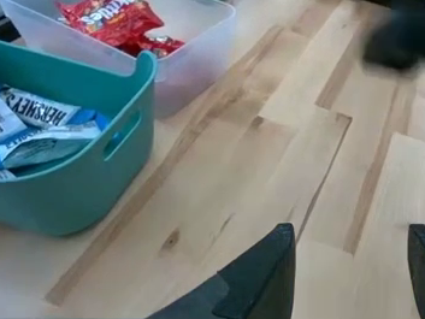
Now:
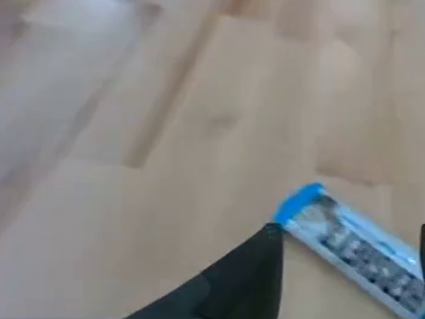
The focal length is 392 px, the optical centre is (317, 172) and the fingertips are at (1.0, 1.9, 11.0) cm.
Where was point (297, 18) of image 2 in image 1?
out of view
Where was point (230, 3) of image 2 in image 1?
[399, 121]
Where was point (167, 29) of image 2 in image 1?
[356, 138]
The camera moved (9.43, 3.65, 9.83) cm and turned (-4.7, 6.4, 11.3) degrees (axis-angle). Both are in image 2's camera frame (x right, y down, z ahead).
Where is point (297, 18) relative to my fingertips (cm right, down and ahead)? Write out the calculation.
Match in image 1: out of view, so can't triangulate
Estimated depth ≈ 30.5 cm
Right of the camera = (x − centre x) × depth ÷ focal length = (297 − 317) × 30.5 ÷ 392 = -1.6 cm
Down from the camera = (y − centre y) × depth ÷ focal length = (18 − 172) × 30.5 ÷ 392 = -12.0 cm
Offset = (right, down, depth) − fingertips = (-1.6, -12.0, 30.5) − (1.0, 1.9, 11.0) = (-2.6, -13.9, 19.5) cm
Between the fingers? no
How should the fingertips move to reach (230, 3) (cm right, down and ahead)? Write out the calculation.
Match in image 1: (399, 121)
Lens distortion: small
Corrected for the turn = (399, 121) rotated by (4.7, -6.4, -11.3) degrees = (341, 78)
Shift in x = 341 − 230 = 111 px
Pixels from centre = 341 − 317 = 24 px
Depth = (focal length × move right − pixels from centre × move ahead) ÷ shift = (392 × 9.43 − 24 × 9.83) ÷ 111 = (3696.56 − 235.92) ÷ 111 = 3460.64 ÷ 111 = 31.2 cm
Right of the camera ≈ -7.0 cm
Down from the camera ≈ -13.6 cm
Offset = (right, down, depth) − fingertips = (-7.0, -13.6, 31.2) − (1.0, 1.9, 11.0) = (-8.0, -15.5, 20.2) cm
Between the fingers? no
